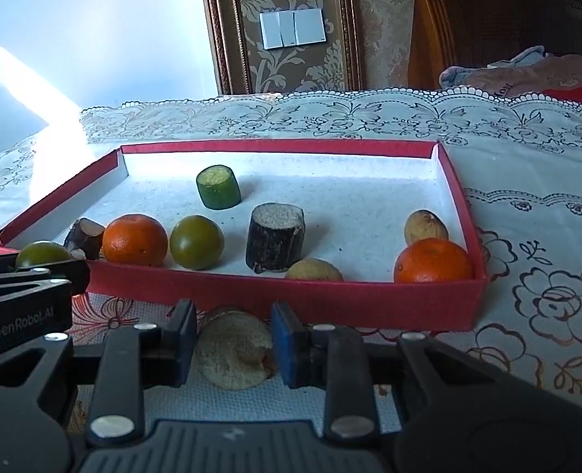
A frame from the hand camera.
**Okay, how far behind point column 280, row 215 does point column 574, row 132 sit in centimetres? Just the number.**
18.5

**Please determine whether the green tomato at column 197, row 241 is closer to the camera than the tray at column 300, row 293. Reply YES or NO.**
NO

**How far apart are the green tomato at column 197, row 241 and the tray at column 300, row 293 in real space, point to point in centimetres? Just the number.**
8.2

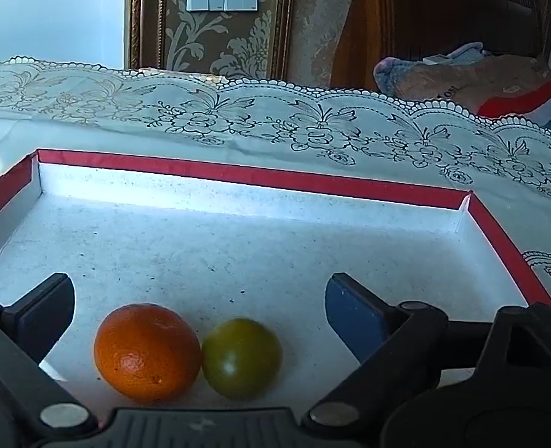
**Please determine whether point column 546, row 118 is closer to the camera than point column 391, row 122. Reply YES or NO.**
NO

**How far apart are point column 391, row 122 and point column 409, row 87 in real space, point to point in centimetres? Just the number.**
60.7

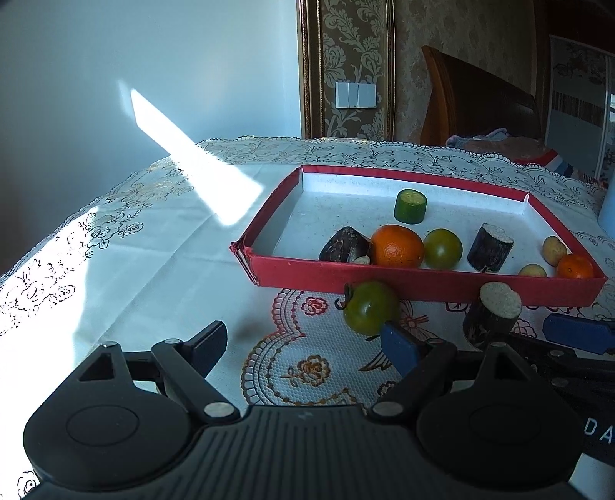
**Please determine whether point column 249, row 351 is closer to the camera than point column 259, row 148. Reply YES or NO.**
YES

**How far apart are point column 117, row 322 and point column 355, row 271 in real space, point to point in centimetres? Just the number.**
17.5

